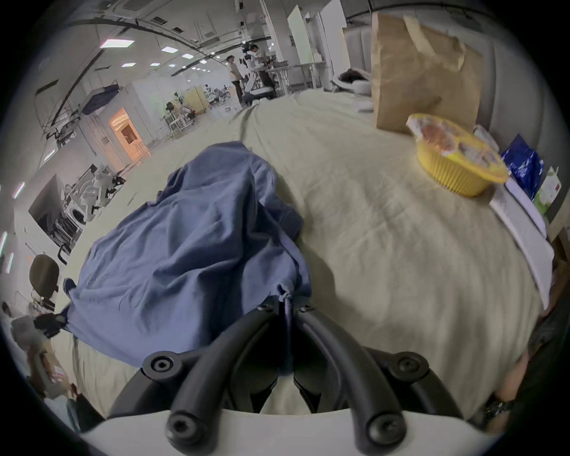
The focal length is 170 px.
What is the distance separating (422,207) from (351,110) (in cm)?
37.4

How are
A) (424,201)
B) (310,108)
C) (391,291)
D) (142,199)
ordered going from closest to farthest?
(391,291)
(424,201)
(142,199)
(310,108)

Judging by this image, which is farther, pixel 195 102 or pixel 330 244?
pixel 195 102

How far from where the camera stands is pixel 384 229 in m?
0.15

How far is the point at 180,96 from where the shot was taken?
4.24 metres

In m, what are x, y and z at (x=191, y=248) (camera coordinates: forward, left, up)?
(0.146, 0.090, -0.019)

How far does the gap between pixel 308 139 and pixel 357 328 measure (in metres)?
0.31

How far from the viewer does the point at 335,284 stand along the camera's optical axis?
0.13 metres

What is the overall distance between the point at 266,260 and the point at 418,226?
16.1cm

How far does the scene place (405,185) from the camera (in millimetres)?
179

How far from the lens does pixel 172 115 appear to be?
13.486 feet

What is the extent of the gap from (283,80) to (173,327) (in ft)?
14.61

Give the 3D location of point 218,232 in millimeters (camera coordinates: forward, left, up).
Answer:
(151, 63, -4)

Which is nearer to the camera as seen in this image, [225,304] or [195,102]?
[225,304]

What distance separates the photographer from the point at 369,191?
0.612 feet

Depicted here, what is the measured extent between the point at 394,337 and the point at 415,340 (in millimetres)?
20

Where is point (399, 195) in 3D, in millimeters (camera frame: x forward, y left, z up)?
(173, -139, 40)

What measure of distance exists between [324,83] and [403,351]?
13.965 feet

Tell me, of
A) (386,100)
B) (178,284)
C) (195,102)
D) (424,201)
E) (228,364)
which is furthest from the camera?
(195,102)

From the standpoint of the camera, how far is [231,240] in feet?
0.49

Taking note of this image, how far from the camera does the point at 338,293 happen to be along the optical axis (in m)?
0.13

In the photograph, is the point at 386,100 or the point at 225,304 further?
the point at 386,100

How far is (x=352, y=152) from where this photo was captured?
243 millimetres
